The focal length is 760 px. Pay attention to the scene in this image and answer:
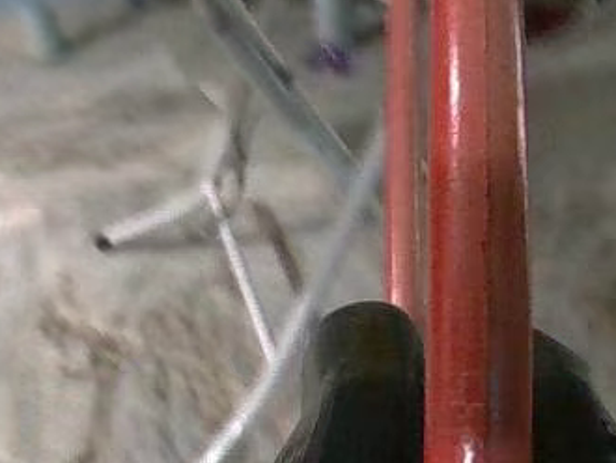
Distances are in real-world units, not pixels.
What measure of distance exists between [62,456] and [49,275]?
34.9cm

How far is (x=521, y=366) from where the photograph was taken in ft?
0.197

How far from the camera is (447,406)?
0.059m

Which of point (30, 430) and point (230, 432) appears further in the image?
point (30, 430)

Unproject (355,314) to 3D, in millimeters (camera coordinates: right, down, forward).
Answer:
(6, 10, 90)

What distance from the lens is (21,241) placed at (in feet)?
4.339

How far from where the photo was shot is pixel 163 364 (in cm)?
109.5

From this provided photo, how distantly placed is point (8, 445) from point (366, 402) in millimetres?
1058

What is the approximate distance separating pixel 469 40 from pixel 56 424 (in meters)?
1.059

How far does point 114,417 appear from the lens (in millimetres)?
1034

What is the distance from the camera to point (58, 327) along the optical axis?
116.5 cm

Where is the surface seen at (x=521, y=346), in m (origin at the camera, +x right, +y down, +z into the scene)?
(0.017, 0.009, 0.060)

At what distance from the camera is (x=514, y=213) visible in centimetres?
6.3

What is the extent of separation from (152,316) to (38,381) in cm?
18.0

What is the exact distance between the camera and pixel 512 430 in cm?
5.8

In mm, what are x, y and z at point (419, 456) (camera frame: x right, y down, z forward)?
(9, 19, 64)

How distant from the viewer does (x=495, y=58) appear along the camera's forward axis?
0.222ft

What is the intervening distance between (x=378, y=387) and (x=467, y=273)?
0.016 m
